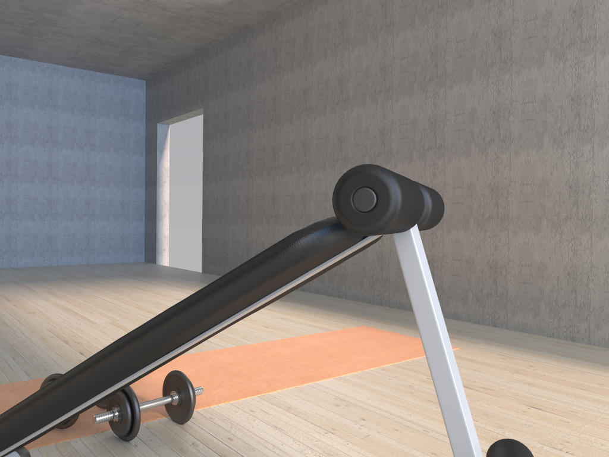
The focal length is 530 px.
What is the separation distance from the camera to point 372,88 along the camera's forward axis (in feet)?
14.0

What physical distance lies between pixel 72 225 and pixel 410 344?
236 inches

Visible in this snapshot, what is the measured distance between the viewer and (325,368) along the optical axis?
2413mm

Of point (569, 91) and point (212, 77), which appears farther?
point (212, 77)

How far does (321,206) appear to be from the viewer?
4.77 metres

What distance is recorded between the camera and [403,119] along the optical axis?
4.01 m

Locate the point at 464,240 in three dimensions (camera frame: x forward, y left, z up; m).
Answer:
(3.59, -1.09, -0.08)

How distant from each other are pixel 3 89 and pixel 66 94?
766 millimetres

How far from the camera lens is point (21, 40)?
247 inches

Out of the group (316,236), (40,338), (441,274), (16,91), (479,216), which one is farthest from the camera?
(16,91)

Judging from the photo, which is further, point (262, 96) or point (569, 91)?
point (262, 96)

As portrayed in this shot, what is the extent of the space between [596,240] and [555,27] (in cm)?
127

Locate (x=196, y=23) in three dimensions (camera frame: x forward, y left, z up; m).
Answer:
(5.65, 1.16, 2.20)

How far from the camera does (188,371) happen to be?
2.34 metres

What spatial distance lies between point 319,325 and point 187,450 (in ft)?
6.20

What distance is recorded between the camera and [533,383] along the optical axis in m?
2.24

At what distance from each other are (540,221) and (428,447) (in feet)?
6.62

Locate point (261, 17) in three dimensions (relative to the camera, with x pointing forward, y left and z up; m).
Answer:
(5.46, 0.44, 2.18)

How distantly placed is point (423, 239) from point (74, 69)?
19.3 feet

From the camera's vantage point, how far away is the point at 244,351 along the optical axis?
8.84ft

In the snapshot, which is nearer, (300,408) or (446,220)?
(300,408)

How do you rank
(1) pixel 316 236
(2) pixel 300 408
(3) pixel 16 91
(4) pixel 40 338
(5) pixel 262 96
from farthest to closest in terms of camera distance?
(3) pixel 16 91 > (5) pixel 262 96 > (4) pixel 40 338 > (2) pixel 300 408 > (1) pixel 316 236

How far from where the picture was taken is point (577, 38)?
3.00 m
